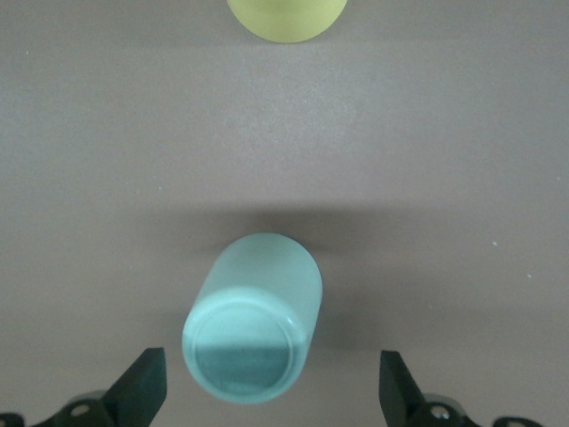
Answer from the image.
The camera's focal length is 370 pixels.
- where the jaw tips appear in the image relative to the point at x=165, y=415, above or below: above
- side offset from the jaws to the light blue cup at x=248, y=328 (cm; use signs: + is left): +1.1
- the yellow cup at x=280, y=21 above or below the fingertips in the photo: above
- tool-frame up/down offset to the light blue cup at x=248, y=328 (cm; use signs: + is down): -1.8
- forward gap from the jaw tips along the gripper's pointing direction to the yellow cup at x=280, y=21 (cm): 4.9
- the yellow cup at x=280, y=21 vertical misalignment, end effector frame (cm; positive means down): -16.5
